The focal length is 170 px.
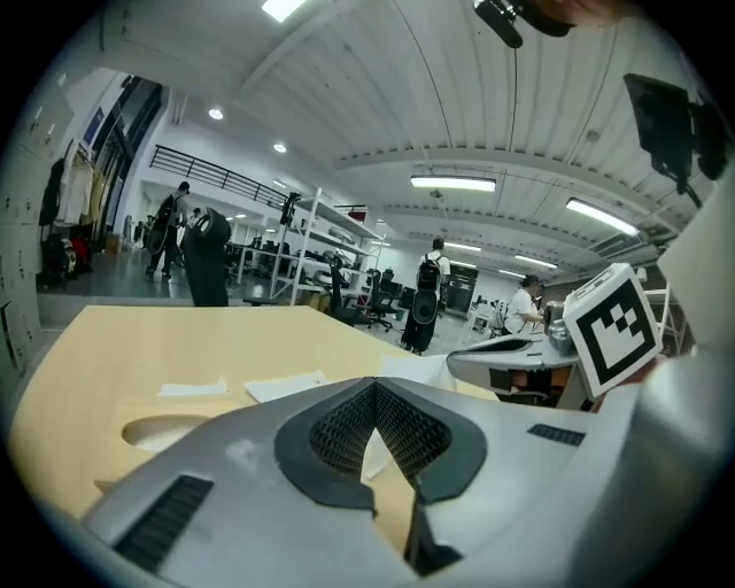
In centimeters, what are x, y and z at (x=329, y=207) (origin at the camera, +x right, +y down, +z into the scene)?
(-58.8, -121.1, 223.6)

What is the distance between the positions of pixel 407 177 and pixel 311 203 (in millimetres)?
1699

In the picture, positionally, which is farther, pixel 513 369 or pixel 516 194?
pixel 516 194

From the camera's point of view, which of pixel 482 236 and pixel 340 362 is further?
pixel 482 236

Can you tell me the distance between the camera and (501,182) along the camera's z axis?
1.944m

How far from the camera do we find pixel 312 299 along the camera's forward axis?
251.3 centimetres

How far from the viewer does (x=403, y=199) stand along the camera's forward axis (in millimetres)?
3564

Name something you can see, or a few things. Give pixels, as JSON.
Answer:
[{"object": "railed mezzanine", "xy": [225, 176]}]

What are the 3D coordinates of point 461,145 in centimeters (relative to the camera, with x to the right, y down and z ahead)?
(108.6, -181.2, 158.9)

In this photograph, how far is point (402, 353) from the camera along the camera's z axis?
0.642 metres

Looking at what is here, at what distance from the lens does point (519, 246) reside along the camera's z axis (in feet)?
12.646

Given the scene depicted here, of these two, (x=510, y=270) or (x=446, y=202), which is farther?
(x=510, y=270)

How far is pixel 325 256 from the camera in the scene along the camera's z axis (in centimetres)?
269.3

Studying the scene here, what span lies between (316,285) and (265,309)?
184.1 centimetres

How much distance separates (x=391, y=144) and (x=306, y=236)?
170.4 centimetres

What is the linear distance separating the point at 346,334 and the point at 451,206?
3.691m

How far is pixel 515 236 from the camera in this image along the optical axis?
11.229 feet

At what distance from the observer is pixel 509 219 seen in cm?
286.3
